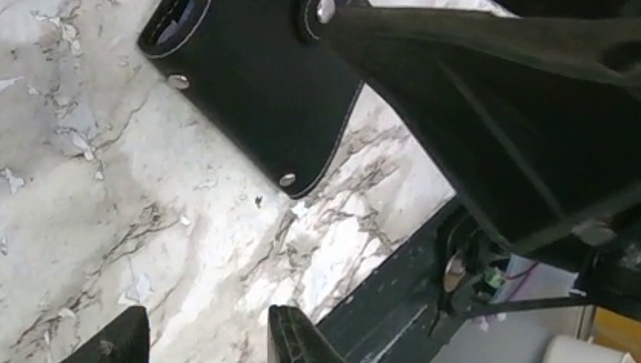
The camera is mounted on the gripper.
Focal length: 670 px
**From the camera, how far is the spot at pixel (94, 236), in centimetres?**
Depth: 20.5 centimetres.

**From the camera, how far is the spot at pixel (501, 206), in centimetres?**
Depth: 18.5 centimetres.

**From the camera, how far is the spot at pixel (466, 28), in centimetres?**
Depth: 16.5 centimetres.

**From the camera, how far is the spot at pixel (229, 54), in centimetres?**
Depth: 22.1 centimetres.

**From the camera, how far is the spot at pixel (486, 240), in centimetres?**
Depth: 49.7 centimetres.

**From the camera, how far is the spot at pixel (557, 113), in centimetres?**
Depth: 16.4 centimetres.

